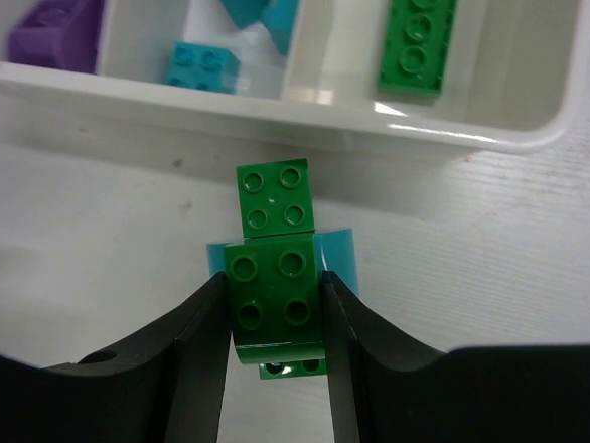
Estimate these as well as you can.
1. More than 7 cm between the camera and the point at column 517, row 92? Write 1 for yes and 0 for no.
1
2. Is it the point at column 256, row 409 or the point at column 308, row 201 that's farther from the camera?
point at column 256, row 409
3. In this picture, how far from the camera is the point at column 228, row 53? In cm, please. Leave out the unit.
21
